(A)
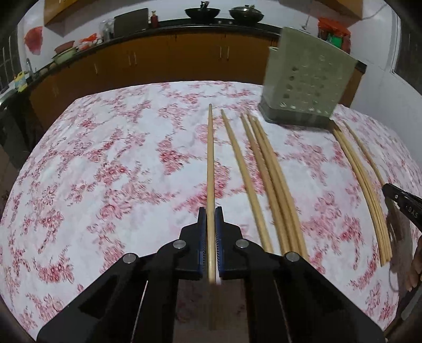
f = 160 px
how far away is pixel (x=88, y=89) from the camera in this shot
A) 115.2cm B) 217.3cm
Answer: A
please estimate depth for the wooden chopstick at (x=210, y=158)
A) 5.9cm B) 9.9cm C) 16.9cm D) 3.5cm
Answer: C
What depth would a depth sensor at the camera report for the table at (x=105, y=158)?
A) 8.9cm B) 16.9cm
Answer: B
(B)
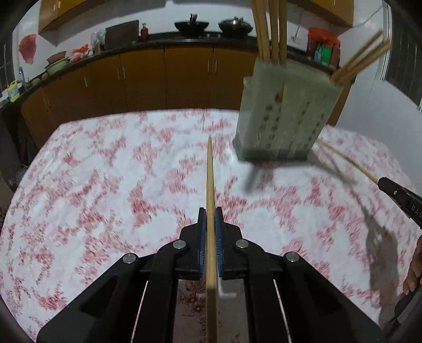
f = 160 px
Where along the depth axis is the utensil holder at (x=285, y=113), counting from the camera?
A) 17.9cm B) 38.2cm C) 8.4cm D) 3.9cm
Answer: A
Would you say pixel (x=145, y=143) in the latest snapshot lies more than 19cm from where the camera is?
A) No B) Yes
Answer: B
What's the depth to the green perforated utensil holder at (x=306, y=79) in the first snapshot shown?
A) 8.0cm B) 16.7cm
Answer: B
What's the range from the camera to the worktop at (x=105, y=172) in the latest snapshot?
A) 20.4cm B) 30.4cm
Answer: A
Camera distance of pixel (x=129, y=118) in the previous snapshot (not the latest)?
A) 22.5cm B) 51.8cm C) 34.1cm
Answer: A
